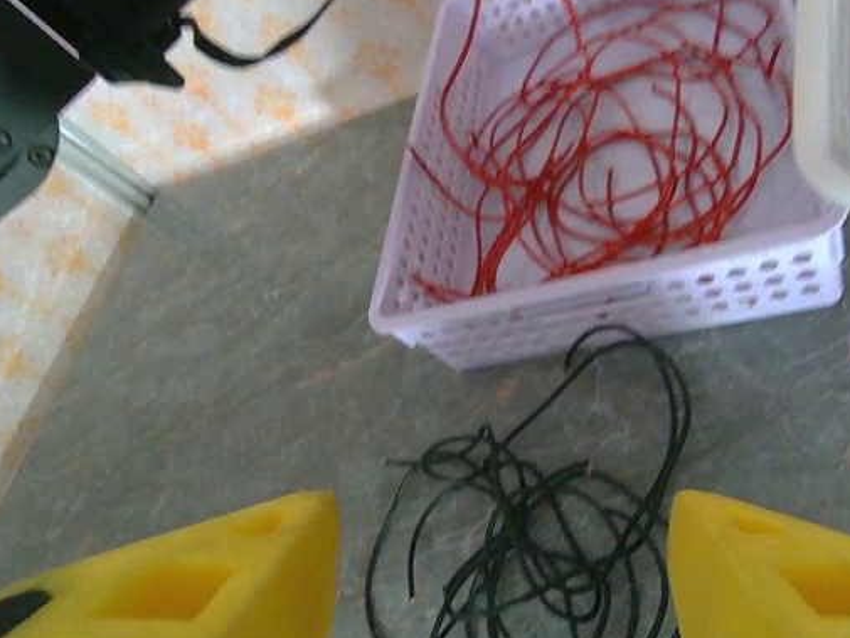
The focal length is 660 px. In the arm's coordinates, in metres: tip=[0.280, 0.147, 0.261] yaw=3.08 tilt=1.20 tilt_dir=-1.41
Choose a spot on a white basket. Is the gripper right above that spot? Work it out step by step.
White basket: at (775, 265)
Spot straight below the gripper: below the picture
Error right in the picture ~ 0.042 m
Error up in the picture ~ 0.165 m
Picture right, in the arm's axes = (cos(yaw), sin(yaw)) = (cos(3.08), sin(3.08)) = (-0.998, 0.062)
Picture up, in the arm's axes = (-sin(yaw), cos(yaw)) = (-0.062, -0.998)
Move = error right * picture right + error up * picture up = 0.042 * (-0.998, 0.062) + 0.165 * (-0.062, -0.998) = (-0.052, -0.162) m
New position = tip + move = (0.280, 0.147) + (-0.052, -0.162) = (0.228, -0.015) m
Length of the move = sqrt((-0.052)**2 + (-0.162)**2) = 0.170 m
Lined up (within 0.02 m)? 0.170 >= 0.02, so no
